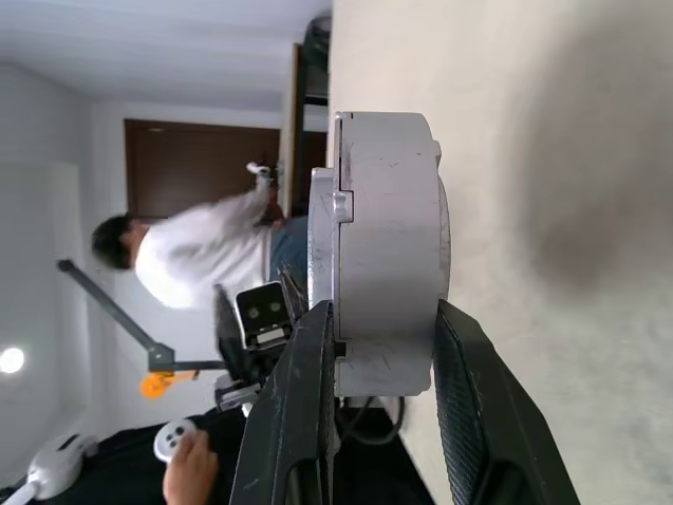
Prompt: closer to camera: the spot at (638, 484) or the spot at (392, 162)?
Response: the spot at (392, 162)

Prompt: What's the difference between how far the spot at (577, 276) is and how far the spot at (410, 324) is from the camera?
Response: approx. 5.9cm

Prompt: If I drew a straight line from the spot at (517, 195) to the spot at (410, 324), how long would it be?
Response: approx. 11.9cm

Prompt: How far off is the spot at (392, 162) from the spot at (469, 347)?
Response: approx. 4.5cm

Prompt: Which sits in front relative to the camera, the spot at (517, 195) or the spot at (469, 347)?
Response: the spot at (469, 347)

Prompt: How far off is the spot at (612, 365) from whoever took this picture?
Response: approx. 13.7cm

